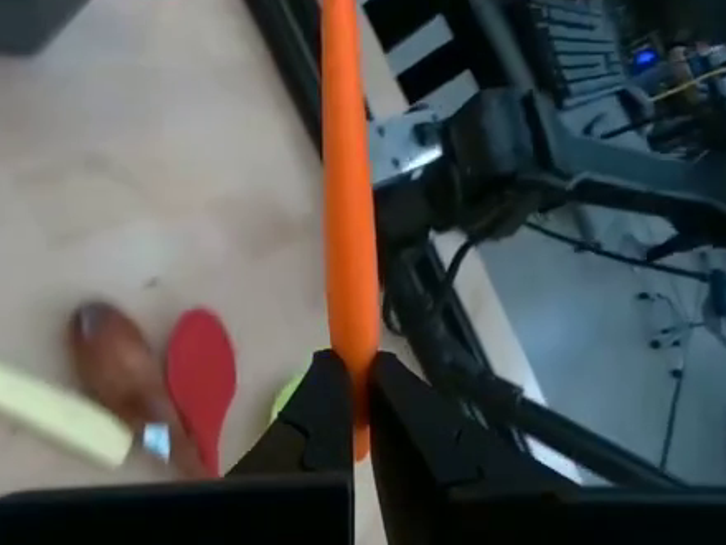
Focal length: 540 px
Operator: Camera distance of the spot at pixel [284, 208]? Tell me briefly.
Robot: Looks like 38.1cm.
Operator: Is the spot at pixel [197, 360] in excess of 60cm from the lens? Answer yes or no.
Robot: no
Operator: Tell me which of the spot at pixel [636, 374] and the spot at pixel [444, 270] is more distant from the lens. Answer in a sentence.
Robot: The farther one is the spot at pixel [636, 374].
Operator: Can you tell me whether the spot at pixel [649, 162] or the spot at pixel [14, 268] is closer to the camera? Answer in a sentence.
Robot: Pretty sure it's the spot at pixel [14, 268].
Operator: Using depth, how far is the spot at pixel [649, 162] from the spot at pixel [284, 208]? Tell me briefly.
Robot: Estimated: 28.4cm.
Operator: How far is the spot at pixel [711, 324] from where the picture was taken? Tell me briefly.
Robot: Around 424.7cm.
